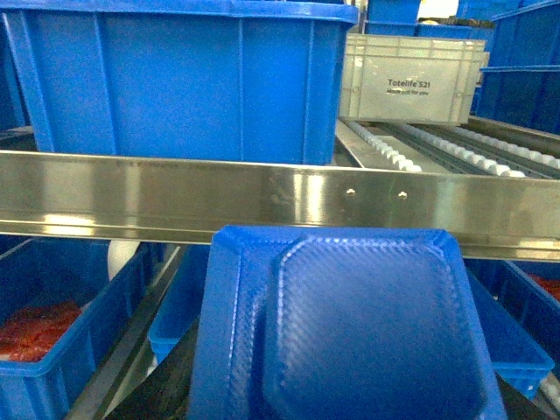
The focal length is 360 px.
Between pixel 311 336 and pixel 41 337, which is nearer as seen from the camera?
pixel 311 336

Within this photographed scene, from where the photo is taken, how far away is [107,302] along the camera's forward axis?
32.08 inches

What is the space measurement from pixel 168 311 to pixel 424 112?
85.6 cm

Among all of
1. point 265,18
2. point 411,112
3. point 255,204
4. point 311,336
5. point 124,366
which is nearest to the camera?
point 311,336

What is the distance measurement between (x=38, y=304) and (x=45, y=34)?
3.058 ft

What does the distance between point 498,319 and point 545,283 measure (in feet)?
1.087

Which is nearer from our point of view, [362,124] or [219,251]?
[219,251]

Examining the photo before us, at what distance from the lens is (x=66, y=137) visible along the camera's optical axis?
1.224ft

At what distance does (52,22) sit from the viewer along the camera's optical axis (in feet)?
1.090

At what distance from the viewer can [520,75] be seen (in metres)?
1.009

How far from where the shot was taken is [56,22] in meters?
0.332

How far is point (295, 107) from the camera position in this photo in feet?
1.174

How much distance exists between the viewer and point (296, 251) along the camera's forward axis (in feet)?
0.217

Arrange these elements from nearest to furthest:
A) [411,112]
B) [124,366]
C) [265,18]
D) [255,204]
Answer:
[265,18] → [255,204] → [124,366] → [411,112]

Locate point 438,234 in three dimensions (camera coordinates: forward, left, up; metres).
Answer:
(0.069, -0.030, -0.003)

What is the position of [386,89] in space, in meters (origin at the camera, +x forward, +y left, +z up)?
(0.978, -0.274, 0.359)

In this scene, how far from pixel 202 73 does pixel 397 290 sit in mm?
337

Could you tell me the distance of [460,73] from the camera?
0.964m

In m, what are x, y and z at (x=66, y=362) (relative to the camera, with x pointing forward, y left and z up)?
(0.661, 0.413, -0.269)

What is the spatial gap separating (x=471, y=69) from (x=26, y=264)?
134.9 cm

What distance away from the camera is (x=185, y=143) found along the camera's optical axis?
1.222 feet

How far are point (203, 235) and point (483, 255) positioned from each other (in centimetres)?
31.9

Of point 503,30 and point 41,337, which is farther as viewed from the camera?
point 503,30
